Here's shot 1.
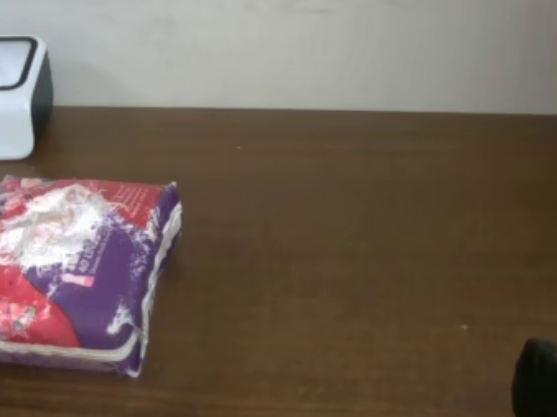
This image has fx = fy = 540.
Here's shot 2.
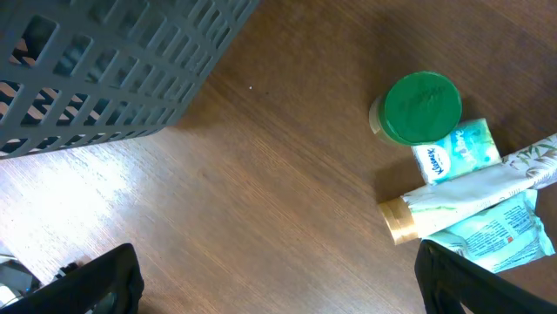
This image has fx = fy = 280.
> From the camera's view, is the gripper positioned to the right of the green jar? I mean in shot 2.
No
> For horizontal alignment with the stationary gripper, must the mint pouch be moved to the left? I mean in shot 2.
Yes
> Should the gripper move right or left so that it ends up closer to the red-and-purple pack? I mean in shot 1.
Left
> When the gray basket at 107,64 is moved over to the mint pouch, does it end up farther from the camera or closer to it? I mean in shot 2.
Farther
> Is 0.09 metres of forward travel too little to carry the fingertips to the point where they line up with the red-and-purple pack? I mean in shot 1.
Yes
